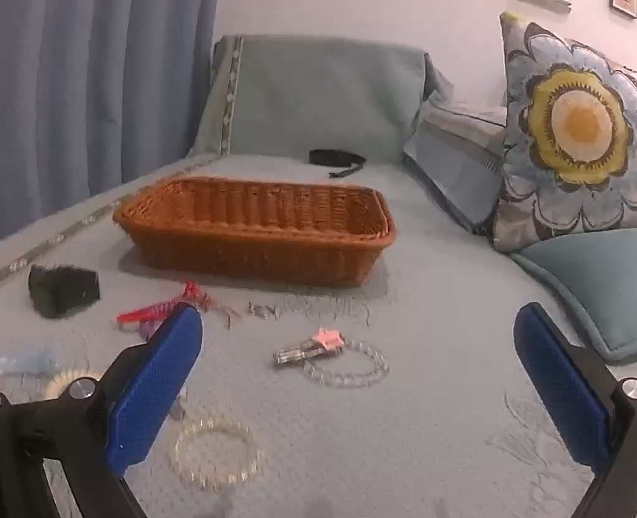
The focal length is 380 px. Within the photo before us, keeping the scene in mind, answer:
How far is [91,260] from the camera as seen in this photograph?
1.238 feet

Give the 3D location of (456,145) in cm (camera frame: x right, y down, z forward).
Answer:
(32.1, -26.2, 82.5)

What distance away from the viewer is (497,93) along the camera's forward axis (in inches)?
53.73

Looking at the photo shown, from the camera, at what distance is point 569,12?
117.8cm

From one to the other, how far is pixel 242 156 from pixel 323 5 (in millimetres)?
693

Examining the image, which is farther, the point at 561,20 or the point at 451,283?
the point at 561,20

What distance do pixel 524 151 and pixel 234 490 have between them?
0.53 m

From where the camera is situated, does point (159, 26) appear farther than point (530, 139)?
Yes

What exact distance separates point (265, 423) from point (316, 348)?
0.07 metres

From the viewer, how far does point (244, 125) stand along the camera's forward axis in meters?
1.26

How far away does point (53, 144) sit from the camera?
64.7 cm

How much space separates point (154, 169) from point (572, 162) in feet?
3.52

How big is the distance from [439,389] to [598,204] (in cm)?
40.7

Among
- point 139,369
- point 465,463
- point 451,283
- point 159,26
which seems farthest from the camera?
point 159,26

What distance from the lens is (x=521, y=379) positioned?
0.25 m

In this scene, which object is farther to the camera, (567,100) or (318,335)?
(567,100)

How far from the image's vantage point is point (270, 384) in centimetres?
23.9

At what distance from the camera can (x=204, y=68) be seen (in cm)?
131.3

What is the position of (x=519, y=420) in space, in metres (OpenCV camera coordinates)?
(0.124, 0.109, 0.207)

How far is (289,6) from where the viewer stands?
1271mm

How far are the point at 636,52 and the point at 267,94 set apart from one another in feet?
6.00

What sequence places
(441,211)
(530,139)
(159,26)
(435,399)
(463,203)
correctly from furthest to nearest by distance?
(159,26)
(441,211)
(463,203)
(530,139)
(435,399)

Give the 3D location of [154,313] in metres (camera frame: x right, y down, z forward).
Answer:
(-0.134, 0.048, 0.292)
